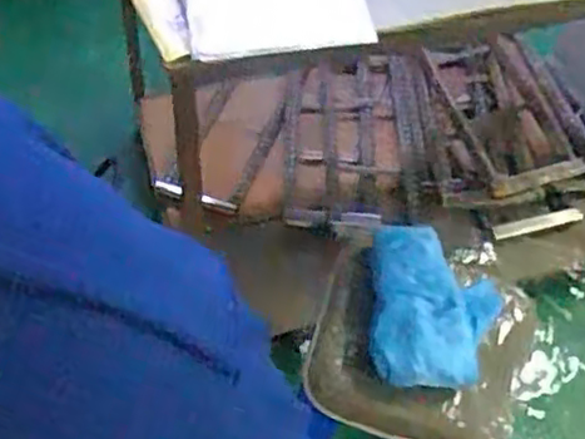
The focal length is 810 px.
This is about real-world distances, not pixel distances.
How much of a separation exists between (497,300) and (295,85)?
2.726 ft

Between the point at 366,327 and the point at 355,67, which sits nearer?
the point at 366,327

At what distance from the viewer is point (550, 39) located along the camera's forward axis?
1870 mm

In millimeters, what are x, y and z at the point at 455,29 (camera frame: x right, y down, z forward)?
(374, -436, 1881)

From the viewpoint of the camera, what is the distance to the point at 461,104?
1.98 m

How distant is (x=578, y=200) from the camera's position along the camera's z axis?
174.4cm

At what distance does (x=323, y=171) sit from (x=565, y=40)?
0.62m

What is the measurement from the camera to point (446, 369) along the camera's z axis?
109.6cm

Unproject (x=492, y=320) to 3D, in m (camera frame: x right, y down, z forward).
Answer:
(0.289, 0.145, 1.177)

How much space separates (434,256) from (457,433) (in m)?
0.25

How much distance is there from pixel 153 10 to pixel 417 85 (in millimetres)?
922

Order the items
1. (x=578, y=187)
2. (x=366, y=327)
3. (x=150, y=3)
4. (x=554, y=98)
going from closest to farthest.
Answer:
(x=150, y=3), (x=366, y=327), (x=578, y=187), (x=554, y=98)

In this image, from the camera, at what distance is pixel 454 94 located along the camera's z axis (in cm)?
196.2

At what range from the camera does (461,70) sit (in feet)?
6.39

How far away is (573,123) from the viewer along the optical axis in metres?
1.93

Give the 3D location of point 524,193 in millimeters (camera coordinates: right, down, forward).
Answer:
(466, -52, 1646)

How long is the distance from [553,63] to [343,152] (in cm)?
53.7

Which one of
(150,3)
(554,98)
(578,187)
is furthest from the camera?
(554,98)

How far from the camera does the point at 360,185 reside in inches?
70.34

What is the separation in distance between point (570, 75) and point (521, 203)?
419 mm

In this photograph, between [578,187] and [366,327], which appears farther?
[578,187]

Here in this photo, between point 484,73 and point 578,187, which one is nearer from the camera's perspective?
point 578,187

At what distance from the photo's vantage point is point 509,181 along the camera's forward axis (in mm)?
1652
